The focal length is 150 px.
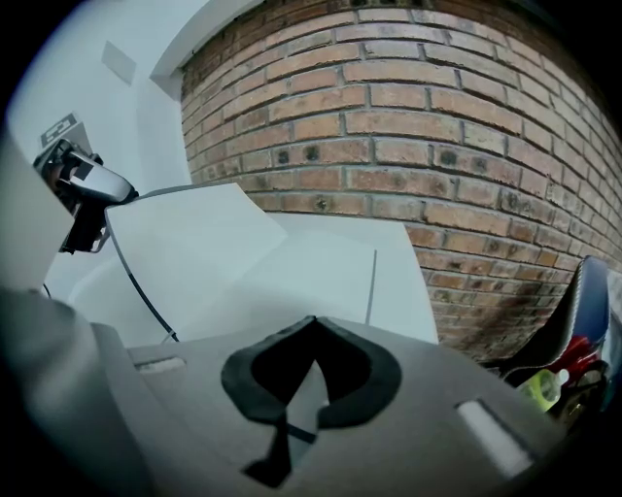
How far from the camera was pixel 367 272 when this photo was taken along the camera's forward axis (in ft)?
0.565

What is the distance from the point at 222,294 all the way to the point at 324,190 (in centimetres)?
30.0

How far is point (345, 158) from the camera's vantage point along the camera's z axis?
0.290 m

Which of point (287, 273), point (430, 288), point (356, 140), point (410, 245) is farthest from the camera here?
point (430, 288)

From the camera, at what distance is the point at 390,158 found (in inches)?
10.10

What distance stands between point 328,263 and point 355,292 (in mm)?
58

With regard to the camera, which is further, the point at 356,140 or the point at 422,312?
the point at 356,140

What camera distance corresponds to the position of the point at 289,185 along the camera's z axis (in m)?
0.370

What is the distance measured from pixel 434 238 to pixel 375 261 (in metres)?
0.228

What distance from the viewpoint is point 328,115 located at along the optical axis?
0.256 meters

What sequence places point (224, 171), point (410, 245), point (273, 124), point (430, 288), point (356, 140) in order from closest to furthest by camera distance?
1. point (410, 245)
2. point (356, 140)
3. point (273, 124)
4. point (430, 288)
5. point (224, 171)

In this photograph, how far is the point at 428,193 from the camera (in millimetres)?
257

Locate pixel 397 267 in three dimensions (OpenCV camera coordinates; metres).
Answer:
(0.106, 0.029, 0.174)

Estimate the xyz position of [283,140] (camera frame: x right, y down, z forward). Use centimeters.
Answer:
(-7.7, -26.0, 31.6)

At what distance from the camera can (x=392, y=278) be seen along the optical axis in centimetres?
15.9

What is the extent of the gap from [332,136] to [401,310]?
33.8 centimetres

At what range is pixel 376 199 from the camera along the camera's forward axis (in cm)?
30.7

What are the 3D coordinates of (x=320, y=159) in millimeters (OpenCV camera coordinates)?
(13, -197, 310)

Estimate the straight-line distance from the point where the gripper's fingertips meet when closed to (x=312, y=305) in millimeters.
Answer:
30

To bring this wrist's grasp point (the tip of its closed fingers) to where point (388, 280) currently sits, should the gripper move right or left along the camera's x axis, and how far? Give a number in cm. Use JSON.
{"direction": "right", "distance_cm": 9.2}

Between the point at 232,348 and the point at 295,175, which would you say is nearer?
the point at 232,348

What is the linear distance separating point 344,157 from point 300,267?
0.837 feet

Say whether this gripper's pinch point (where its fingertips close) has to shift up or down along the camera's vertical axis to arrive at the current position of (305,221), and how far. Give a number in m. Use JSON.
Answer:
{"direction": "up", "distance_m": 0.108}

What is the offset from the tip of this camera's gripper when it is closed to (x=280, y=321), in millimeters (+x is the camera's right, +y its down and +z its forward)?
(-25, 19, 20)

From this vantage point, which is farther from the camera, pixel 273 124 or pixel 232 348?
pixel 273 124

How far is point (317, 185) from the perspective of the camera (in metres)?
0.343

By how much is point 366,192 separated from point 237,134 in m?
0.404
